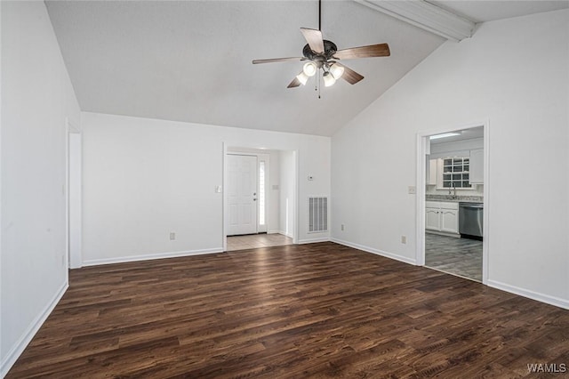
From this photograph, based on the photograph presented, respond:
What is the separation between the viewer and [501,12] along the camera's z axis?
3.21 m

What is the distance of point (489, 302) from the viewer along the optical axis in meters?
3.04

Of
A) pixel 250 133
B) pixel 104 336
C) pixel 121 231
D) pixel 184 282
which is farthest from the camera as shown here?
pixel 250 133

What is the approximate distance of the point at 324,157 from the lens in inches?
249

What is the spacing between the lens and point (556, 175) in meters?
2.98

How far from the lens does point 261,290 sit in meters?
3.38

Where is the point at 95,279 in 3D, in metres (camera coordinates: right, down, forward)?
(-2.43, 1.16, 3.72)

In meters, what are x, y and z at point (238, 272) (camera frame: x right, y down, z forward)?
(-0.64, 1.17, 4.06)

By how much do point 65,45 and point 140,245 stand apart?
114 inches

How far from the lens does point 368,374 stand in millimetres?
1865

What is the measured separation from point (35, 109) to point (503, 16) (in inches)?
192

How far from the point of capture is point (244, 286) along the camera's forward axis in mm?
3486

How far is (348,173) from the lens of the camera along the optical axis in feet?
19.1

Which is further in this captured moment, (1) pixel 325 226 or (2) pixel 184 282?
(1) pixel 325 226

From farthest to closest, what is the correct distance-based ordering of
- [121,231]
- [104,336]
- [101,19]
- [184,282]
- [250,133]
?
1. [250,133]
2. [121,231]
3. [184,282]
4. [101,19]
5. [104,336]

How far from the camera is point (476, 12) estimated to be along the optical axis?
3.30m

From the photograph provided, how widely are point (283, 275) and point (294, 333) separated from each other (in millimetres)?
1574

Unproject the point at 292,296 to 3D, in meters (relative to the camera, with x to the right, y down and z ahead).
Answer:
(0.09, 1.18, 3.18)

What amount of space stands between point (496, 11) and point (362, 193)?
3.19m

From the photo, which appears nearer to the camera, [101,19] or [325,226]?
[101,19]

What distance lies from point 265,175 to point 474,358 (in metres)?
5.94

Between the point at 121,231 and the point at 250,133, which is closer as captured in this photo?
the point at 121,231

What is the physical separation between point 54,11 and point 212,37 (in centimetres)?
149
